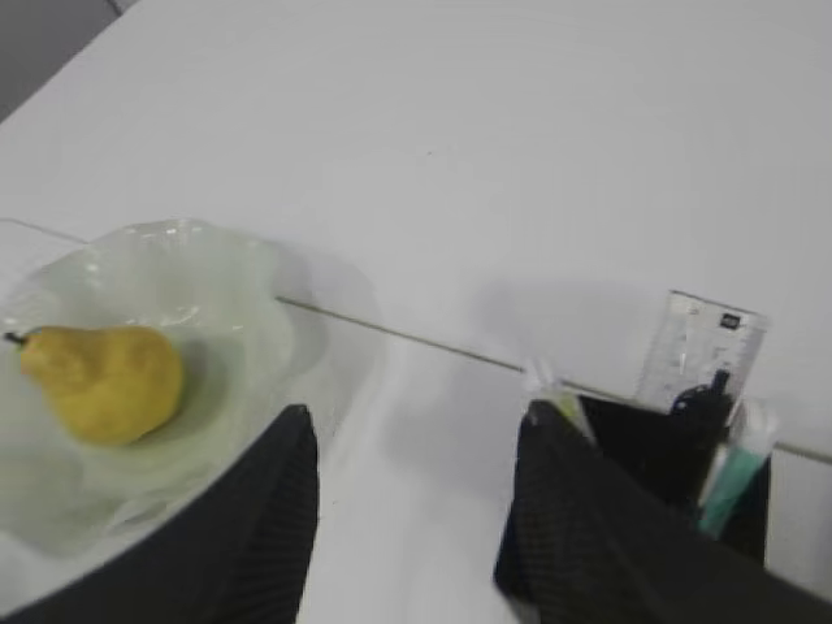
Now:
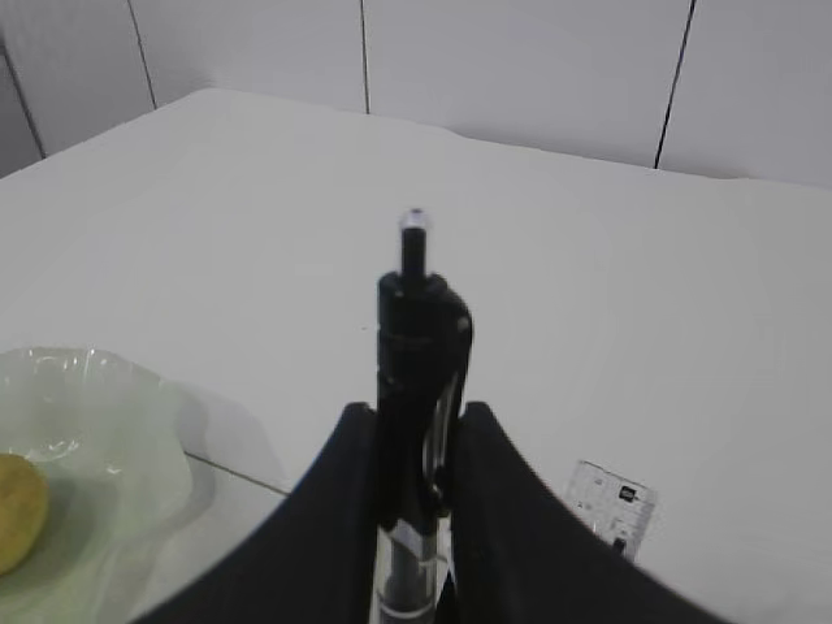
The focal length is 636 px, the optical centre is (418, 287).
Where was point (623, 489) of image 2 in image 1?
[724, 317]
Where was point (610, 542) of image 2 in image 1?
[710, 374]
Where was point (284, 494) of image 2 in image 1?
[388, 332]
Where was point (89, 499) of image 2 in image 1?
[219, 355]
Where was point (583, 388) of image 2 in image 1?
[699, 177]
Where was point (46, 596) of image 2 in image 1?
[200, 441]
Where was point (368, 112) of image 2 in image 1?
out of view
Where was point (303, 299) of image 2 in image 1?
[382, 128]
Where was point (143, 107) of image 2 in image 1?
out of view
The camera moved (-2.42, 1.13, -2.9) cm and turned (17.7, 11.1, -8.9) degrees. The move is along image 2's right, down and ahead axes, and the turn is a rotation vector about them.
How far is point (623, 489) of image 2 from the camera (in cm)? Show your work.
Match in image 1: (724, 317)
Lens distortion: small
With the camera's turn undone = (724, 317) rotated by (-17.7, -11.1, 8.9) degrees = (576, 553)
Shift in y = 553 - 489 = 64 px
Pixels from centre = 553 - 287 = 266 px
Depth = (focal length * move down - pixels from centre * move ahead) / shift = (636 * 1.13 - 266 * (-2.9)) / 64 = (718.68 - (-771.4)) / 64 = 1490.08 / 64 = 23.3 cm
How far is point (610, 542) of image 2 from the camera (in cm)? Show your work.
Match in image 1: (710, 374)
Lens distortion: small
With the camera's turn undone = (710, 374) rotated by (-17.7, -11.1, 8.9) degrees = (560, 614)
Shift in y = 614 - 542 = 72 px
Pixels from centre = 614 - 287 = 327 px
Depth = (focal length * move down - pixels from centre * move ahead) / shift = (636 * 1.13 - 327 * (-2.9)) / 72 = (718.68 - (-948.3)) / 72 = 1666.98 / 72 = 23.2 cm
